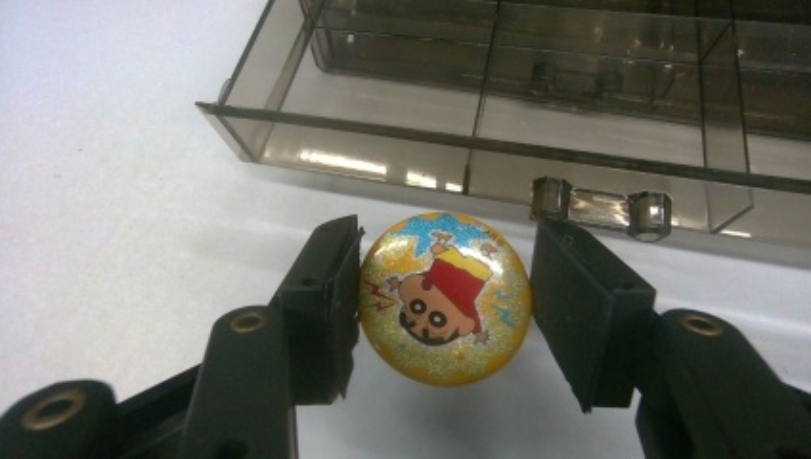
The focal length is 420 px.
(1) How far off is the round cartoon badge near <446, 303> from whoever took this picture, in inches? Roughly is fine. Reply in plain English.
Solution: The z-distance from the camera to the round cartoon badge near <446, 303> is 3 in.
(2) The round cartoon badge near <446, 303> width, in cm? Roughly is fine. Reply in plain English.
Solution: The width across the round cartoon badge near <446, 303> works out to 4 cm.
